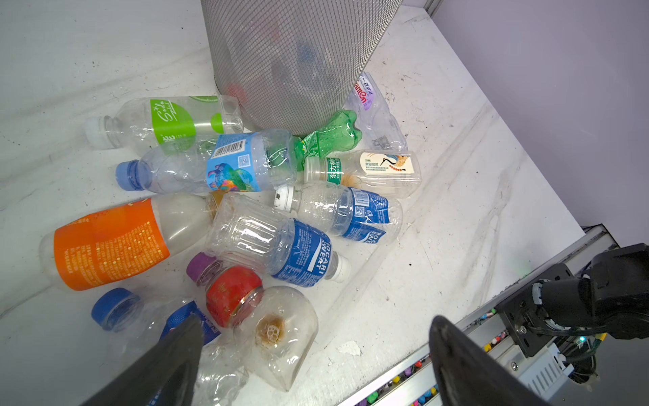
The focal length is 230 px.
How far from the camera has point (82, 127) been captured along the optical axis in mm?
285

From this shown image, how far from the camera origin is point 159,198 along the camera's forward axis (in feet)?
0.793

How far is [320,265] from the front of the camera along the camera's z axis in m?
0.241

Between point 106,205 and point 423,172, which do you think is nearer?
point 106,205

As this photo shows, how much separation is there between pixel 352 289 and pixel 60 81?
462 mm

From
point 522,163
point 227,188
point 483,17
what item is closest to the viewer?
point 227,188

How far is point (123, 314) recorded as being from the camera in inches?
8.13

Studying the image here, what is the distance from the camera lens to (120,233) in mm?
212

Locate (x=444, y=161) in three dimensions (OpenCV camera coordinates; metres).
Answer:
(0.249, -0.070, 0.452)

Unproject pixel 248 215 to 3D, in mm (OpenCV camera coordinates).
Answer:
(-67, 15, 220)

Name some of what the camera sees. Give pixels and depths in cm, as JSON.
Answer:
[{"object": "red-labelled bottle", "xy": [232, 295], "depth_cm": 21.9}, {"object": "orange-labelled bottle", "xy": [109, 242], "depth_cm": 20.6}]

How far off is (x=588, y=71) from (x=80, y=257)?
887 mm

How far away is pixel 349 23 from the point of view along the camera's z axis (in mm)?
231

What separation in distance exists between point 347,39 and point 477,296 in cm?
38.2

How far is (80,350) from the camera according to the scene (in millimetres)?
209

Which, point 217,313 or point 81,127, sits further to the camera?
point 81,127

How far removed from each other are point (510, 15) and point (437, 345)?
82.2 cm

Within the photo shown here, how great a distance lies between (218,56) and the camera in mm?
298
